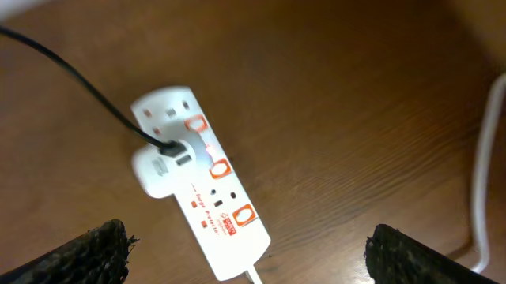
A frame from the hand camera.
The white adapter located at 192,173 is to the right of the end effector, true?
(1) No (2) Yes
1
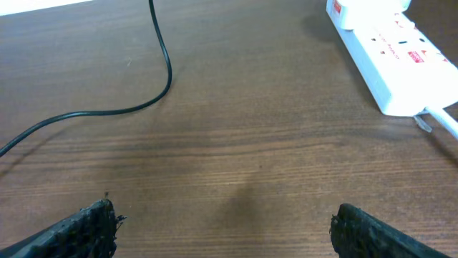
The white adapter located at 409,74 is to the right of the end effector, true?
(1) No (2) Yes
2
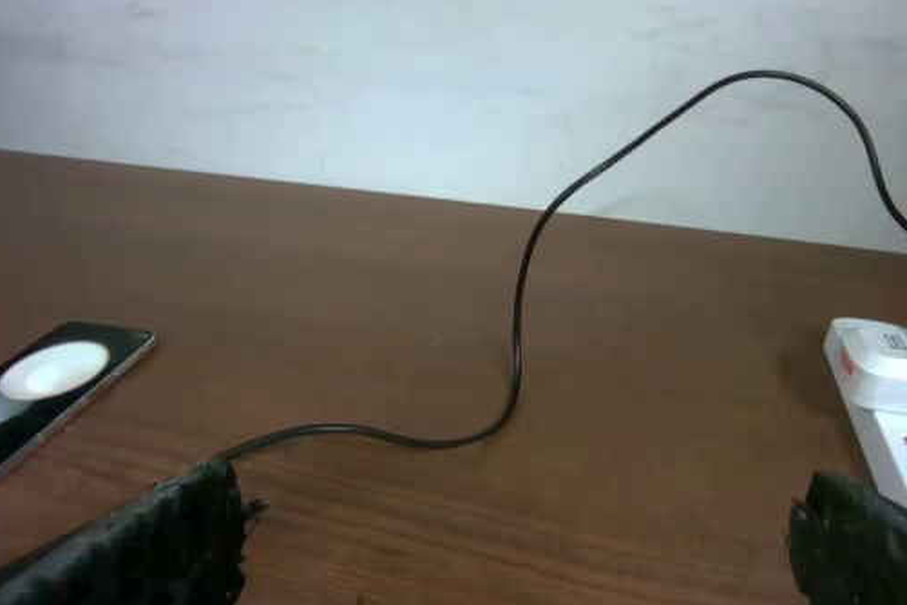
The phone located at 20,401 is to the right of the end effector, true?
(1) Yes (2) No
2
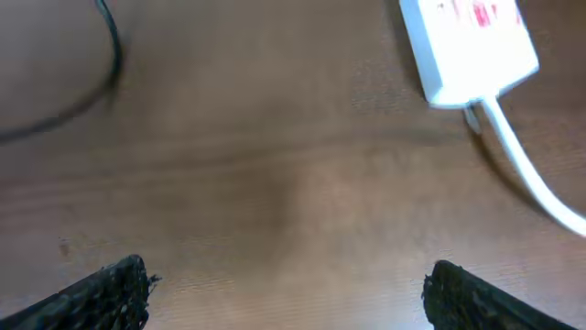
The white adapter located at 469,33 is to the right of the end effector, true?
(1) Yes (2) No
1
